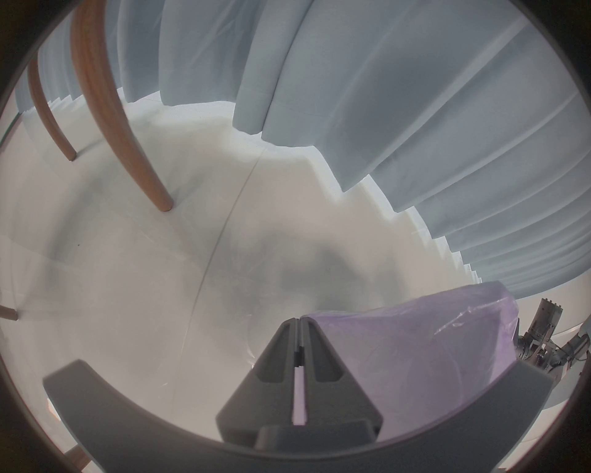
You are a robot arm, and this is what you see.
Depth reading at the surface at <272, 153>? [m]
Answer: about 0.318 meters
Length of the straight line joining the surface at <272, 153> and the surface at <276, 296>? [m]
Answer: about 0.283 meters
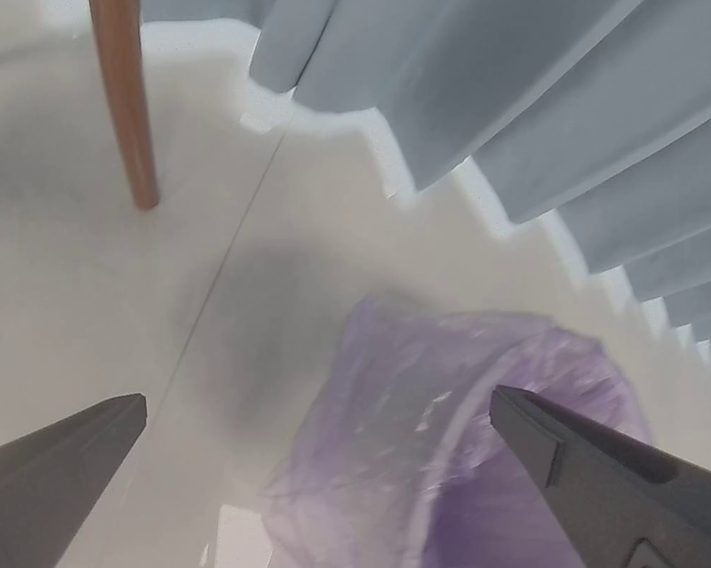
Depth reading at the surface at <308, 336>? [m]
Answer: about 0.396 meters
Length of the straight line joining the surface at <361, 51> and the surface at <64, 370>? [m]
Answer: about 0.438 meters
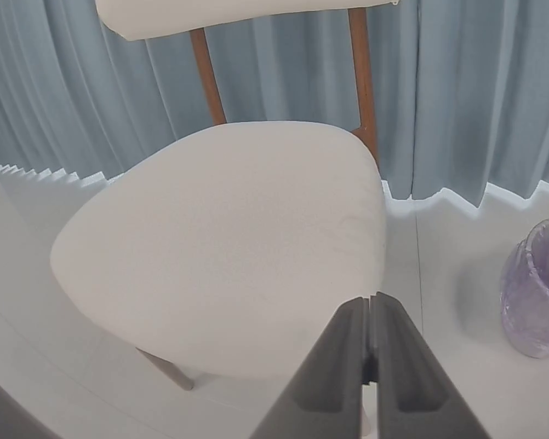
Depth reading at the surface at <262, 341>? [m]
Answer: about 0.222 meters
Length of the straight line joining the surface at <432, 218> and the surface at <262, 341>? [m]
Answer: about 0.716 meters
